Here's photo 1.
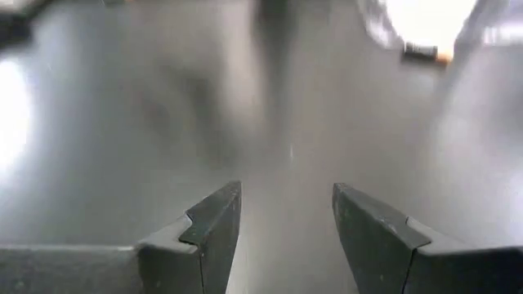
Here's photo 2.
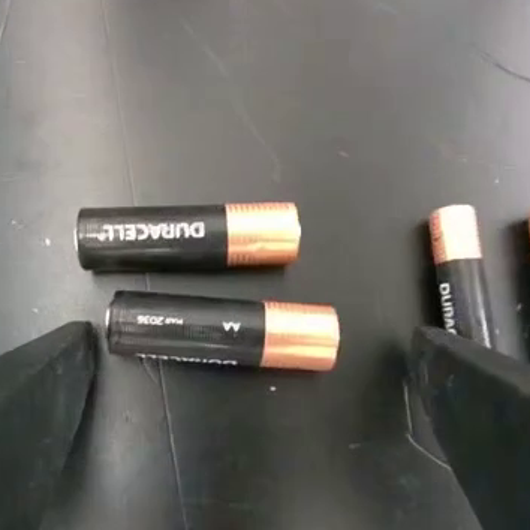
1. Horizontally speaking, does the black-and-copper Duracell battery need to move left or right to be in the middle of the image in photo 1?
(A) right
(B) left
B
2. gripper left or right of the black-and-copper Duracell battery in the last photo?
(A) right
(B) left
A
